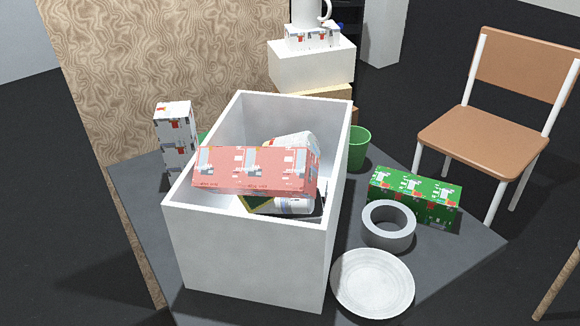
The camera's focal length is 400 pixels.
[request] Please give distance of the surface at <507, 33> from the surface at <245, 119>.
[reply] about 136.3 cm
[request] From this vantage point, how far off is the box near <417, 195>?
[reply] about 85.1 cm
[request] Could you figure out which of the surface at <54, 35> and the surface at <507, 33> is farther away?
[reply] the surface at <507, 33>
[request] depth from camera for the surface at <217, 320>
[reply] about 71.3 cm
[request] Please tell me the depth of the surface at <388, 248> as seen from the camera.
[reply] about 81.0 cm
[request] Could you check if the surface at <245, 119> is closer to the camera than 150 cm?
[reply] yes
